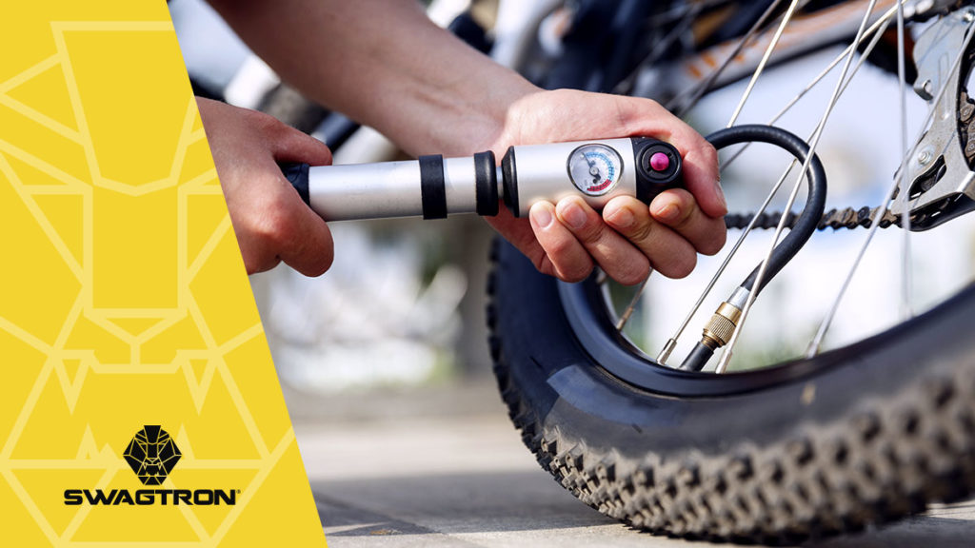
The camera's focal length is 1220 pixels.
(1) Before the grasp: does the gauge dial at x=595, y=168 fit within a 1 centimeter grip aperture?
Solution: no
(2) Measure the straight-line distance from the gauge dial at x=595, y=168 to the black rubber ring on pump at x=433, y=186. (in centimeters)
Solution: approximately 7.2 centimeters
(3) Whats the length of the black rubber ring on pump at x=433, y=186
(in centimeters)
Solution: approximately 2.8 centimeters
(4) How broad is the silver bicycle pump at x=489, y=179 (centimeters)?
Solution: approximately 2.8 centimeters
(5) Please report the distance between the lens and the spoke at x=722, y=268. (in centimeters)
Solution: approximately 54.2 centimeters
(6) Say how far the silver bicycle pump at x=489, y=179 is from the spoke at x=722, y=268. (in centimeters)
Solution: approximately 11.1 centimeters
